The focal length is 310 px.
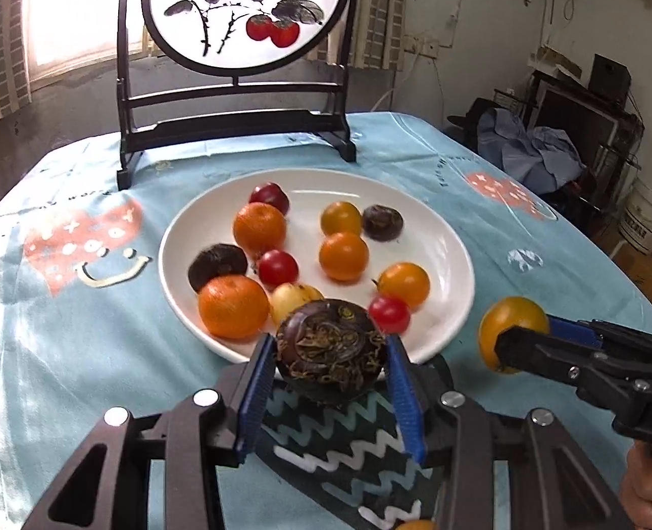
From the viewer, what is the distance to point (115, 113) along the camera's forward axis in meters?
0.786

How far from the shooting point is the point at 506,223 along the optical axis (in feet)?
1.159

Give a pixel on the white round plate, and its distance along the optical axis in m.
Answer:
(450, 253), 0.265 m

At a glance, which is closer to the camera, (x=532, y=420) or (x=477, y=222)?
(x=532, y=420)

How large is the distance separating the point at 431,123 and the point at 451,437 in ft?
4.654

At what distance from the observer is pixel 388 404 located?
7.16 inches

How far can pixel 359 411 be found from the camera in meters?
0.177

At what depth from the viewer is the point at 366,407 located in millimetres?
179

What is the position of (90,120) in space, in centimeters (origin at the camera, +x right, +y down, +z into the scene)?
(-81.4, -49.3, 75.0)

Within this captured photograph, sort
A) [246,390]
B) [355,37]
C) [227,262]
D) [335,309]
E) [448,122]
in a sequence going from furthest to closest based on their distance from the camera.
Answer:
[448,122], [355,37], [227,262], [335,309], [246,390]

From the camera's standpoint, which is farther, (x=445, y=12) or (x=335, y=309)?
(x=445, y=12)

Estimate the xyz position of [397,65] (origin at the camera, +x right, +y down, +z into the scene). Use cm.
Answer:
(24.8, -68.9, 89.6)

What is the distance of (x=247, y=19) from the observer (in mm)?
329

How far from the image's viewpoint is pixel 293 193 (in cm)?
33.2

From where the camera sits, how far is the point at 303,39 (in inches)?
14.30

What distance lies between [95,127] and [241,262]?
1.046 metres

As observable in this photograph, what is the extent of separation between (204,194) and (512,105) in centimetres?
149.8

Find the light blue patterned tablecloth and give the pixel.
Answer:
(51, 344)

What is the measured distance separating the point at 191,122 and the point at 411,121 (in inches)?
19.72
